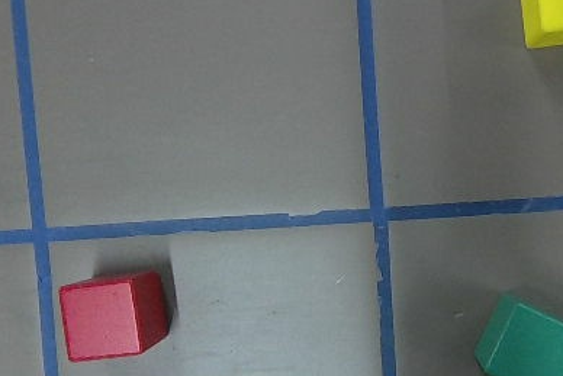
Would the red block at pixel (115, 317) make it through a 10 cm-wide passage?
yes
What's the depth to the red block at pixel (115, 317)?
42.9 cm
